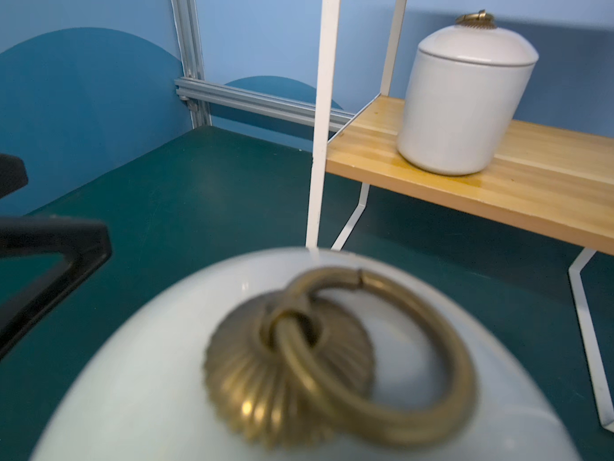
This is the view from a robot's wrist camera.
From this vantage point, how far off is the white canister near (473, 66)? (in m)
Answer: 0.205 m
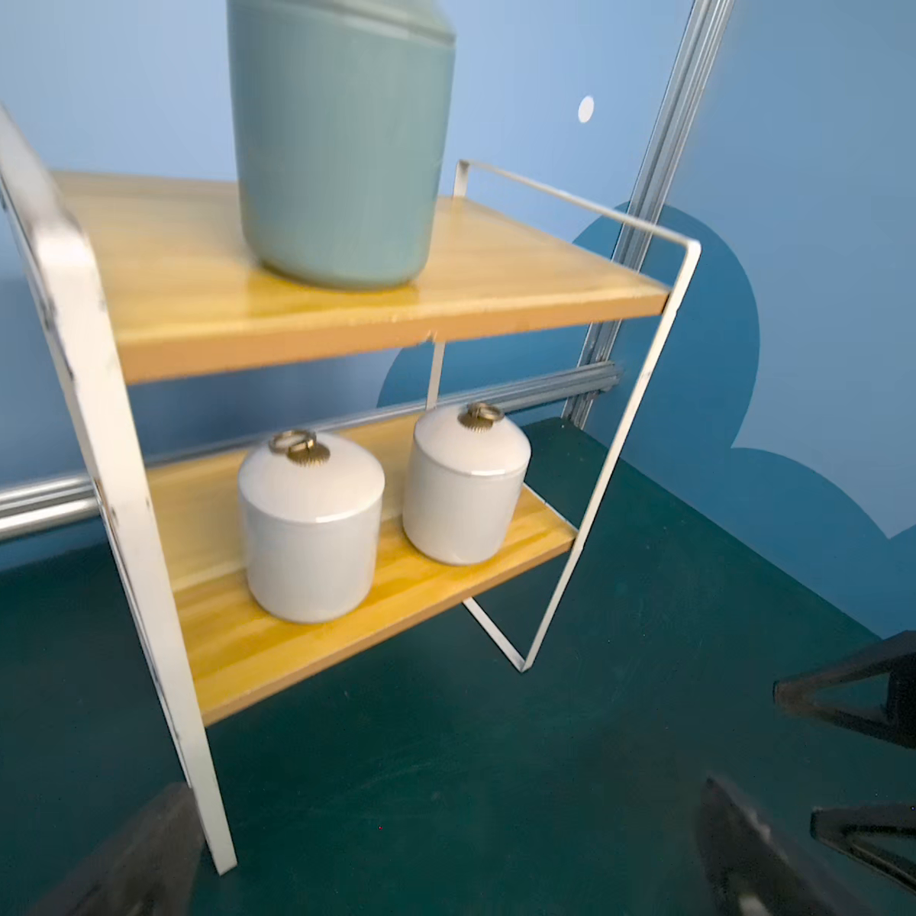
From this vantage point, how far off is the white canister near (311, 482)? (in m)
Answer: 0.246 m
